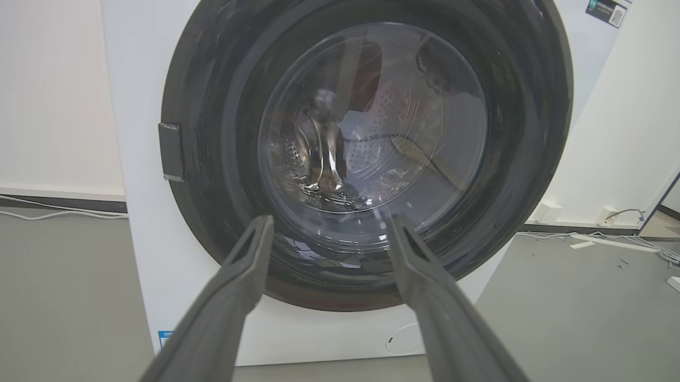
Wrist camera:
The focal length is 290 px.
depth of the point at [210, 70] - 26.1 cm
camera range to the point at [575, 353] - 63.0 cm
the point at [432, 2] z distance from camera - 27.6 cm
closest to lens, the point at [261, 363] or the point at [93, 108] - the point at [261, 363]
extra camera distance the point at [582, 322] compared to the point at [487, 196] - 29.4 cm
